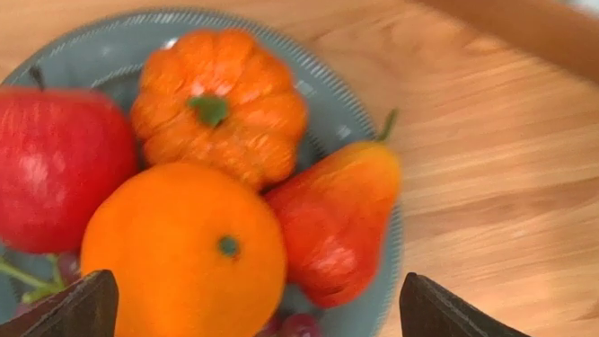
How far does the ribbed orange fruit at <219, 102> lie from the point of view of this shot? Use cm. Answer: Estimated at 24.6 cm.
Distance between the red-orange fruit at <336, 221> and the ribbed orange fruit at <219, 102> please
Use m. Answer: Roughly 0.070 m.
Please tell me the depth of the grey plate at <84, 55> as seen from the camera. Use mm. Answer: The camera is 289 mm from the grey plate at <84, 55>.
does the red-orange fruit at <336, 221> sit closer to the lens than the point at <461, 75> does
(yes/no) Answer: yes
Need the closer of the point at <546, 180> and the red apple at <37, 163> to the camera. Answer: The red apple at <37, 163>, I think.
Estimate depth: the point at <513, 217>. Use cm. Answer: That's 32.2 cm.
